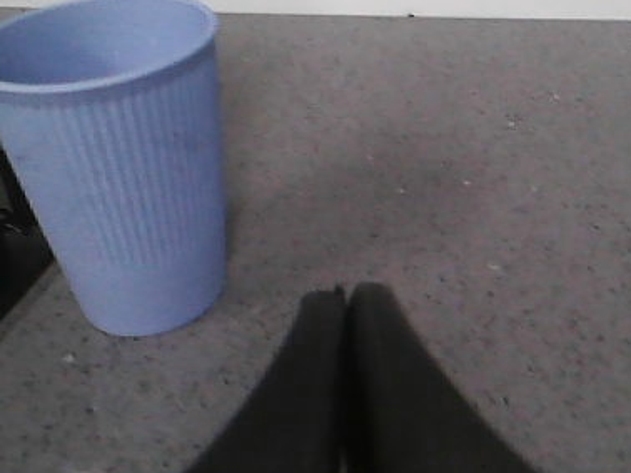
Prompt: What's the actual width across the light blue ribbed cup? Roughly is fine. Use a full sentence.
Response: Width-wise, the light blue ribbed cup comes in at 7cm.

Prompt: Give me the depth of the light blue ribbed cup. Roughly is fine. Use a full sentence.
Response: From the viewpoint of this photo, the light blue ribbed cup is 24cm away.

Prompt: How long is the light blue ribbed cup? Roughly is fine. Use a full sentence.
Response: The overall length of the light blue ribbed cup works out to 12cm.

